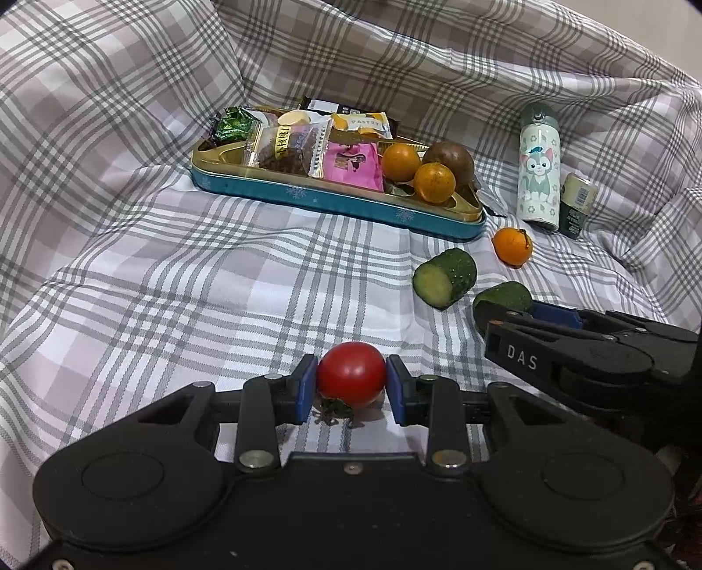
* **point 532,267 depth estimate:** 31 cm
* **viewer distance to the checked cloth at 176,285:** 19 cm
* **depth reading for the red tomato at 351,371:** 14 cm
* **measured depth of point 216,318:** 18 cm
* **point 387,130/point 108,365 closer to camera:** point 108,365
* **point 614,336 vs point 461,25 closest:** point 614,336
